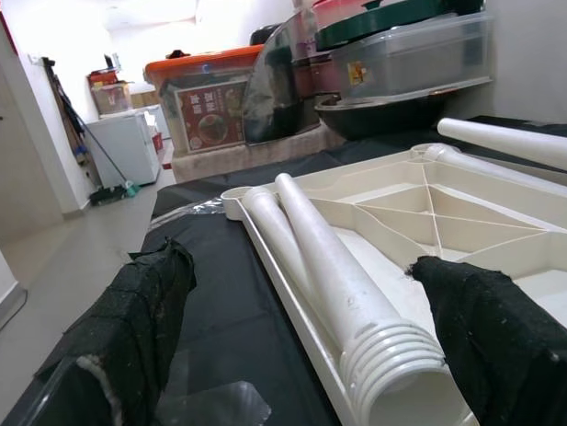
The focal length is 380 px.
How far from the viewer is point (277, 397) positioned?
0.799 feet

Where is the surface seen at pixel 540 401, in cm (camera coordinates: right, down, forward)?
(4.3, 3.2, 6.2)

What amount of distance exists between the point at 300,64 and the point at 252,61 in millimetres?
178

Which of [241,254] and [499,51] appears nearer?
[241,254]

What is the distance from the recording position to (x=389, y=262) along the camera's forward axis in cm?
36.2

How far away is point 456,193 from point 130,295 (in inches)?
19.48

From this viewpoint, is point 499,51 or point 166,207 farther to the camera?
point 499,51

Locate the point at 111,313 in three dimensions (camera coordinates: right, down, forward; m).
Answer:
(-0.031, 0.018, 0.068)

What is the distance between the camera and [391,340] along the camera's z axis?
161mm

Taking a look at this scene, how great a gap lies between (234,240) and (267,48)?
839 millimetres

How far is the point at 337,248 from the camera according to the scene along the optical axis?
0.907 ft

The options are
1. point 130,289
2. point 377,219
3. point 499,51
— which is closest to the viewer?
point 130,289

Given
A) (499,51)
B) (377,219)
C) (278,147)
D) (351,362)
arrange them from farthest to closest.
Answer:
(278,147) → (499,51) → (377,219) → (351,362)

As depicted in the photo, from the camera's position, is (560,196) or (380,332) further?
(560,196)

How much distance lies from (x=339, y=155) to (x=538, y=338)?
2.478ft

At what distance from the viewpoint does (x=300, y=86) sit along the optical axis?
48.44 inches

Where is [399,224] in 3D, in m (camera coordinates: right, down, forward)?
(0.123, 0.012, 0.398)

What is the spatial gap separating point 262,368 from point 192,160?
0.957m

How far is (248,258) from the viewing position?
43.5 cm

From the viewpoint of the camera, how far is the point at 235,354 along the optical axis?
28.9 cm

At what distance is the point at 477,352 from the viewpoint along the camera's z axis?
77mm

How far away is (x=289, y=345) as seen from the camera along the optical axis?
287 mm

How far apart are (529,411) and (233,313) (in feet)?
0.969
